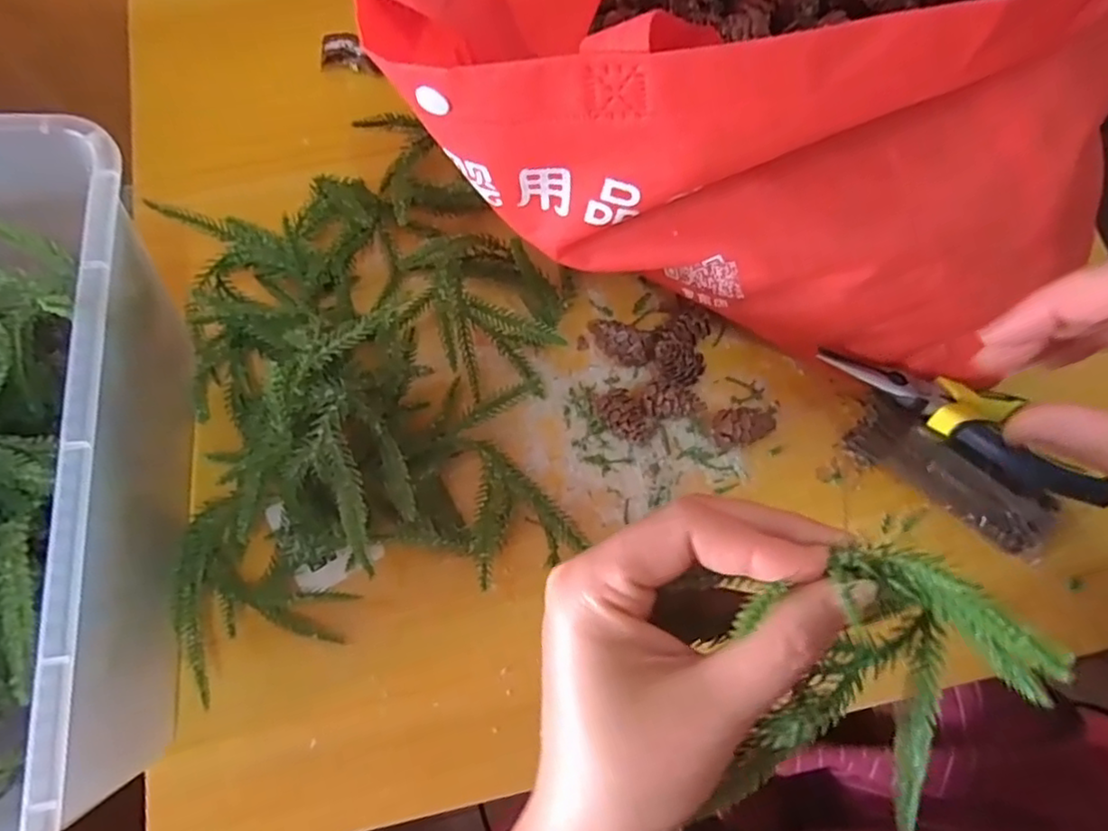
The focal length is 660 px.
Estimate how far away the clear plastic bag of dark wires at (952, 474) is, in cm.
35.4
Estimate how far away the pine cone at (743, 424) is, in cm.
36.6
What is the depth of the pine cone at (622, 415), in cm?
36.9
